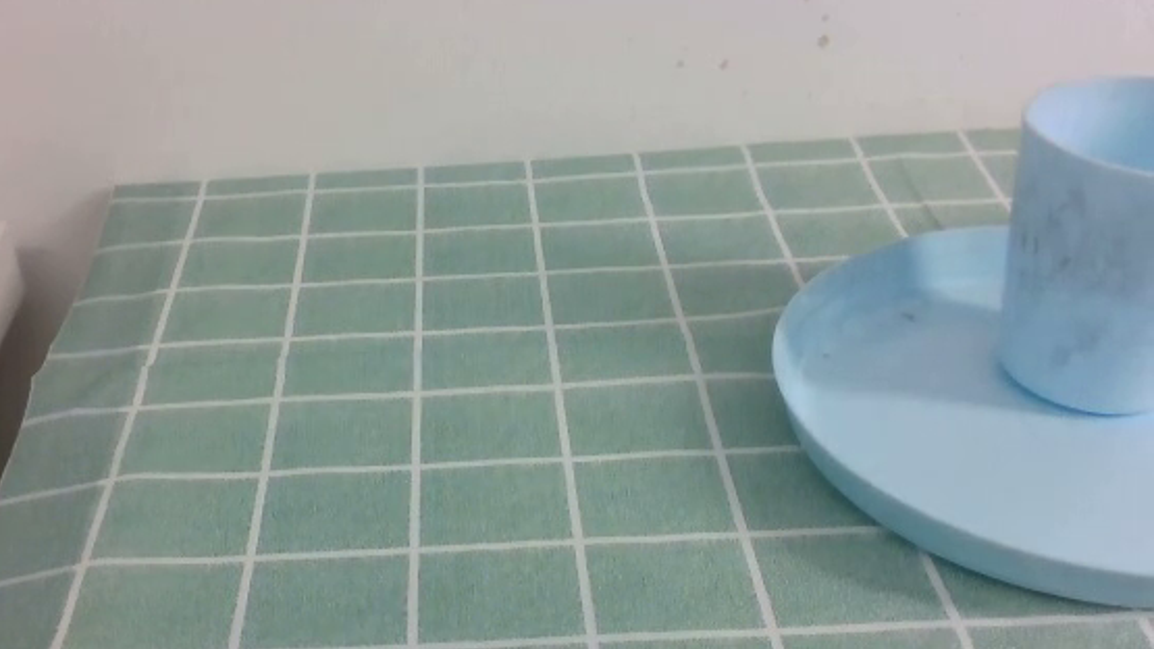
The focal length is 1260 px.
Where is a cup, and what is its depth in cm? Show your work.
Location: (1078, 300)
Opposite edges: (1076, 84), (1076, 408)
Apparent size = 408 - 84 = 324 px
True size ≈ 10.1 cm
Depth = focal length * true size / apparent size = 1260 * 10.1 / 324 = 39.3 cm
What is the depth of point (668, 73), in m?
0.572
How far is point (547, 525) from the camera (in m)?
0.378
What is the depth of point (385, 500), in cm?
39.2
